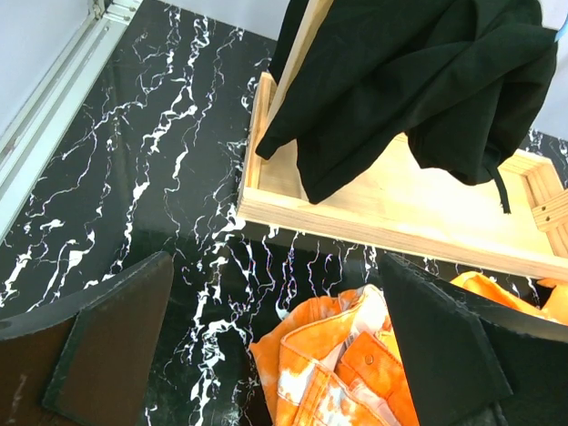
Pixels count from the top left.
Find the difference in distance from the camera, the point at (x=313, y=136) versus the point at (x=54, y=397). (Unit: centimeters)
31.9 cm.
